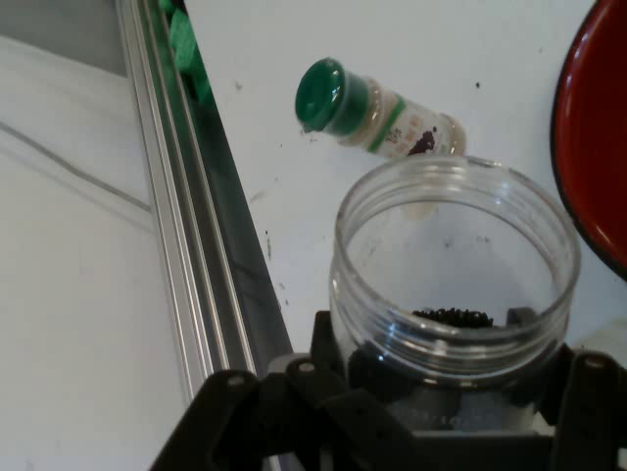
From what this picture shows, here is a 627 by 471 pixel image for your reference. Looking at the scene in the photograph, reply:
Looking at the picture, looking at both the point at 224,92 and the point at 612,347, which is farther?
the point at 224,92

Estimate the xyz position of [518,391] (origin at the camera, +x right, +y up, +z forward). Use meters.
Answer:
(0.049, -0.037, 0.141)

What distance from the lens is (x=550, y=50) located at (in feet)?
1.05

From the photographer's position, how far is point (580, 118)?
0.797 ft

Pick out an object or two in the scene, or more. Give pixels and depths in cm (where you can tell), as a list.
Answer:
- jar (452, 256)
- spice bottle (377, 111): 31.2 cm

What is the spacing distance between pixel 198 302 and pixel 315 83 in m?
0.36

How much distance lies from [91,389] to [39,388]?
46 millimetres

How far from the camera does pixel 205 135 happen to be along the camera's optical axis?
87.6cm

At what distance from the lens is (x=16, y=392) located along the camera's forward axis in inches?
21.26

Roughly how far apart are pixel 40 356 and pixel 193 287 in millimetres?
157

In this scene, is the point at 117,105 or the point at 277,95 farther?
the point at 117,105

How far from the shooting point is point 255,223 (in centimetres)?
52.8

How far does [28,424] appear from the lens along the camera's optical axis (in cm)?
52.9

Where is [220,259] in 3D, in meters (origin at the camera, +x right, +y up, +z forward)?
(-0.105, -0.027, 0.670)

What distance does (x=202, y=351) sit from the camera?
583 millimetres

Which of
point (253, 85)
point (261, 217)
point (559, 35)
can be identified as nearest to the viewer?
point (559, 35)

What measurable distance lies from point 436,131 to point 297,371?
233 millimetres

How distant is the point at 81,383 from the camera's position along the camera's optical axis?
578 millimetres
